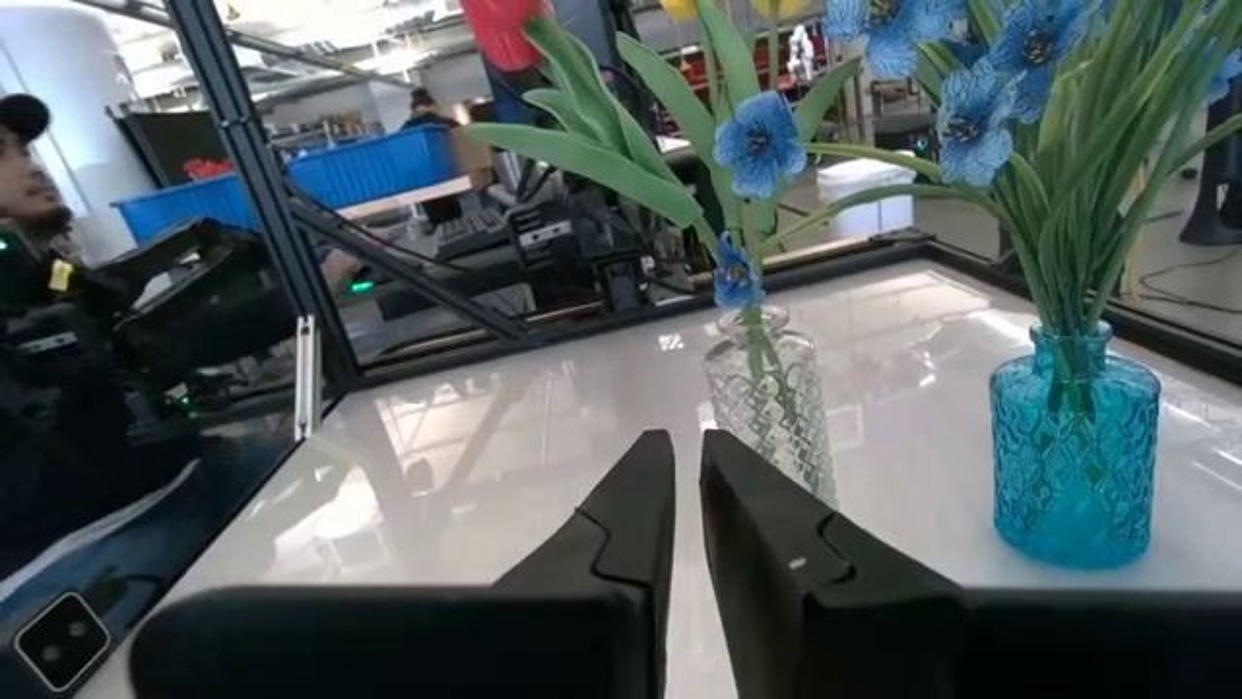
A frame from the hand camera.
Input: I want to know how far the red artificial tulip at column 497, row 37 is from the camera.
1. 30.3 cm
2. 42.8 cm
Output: 1
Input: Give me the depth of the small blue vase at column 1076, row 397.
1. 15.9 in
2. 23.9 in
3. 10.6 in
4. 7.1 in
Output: 3
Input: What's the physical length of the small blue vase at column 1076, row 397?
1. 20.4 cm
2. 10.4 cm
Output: 2
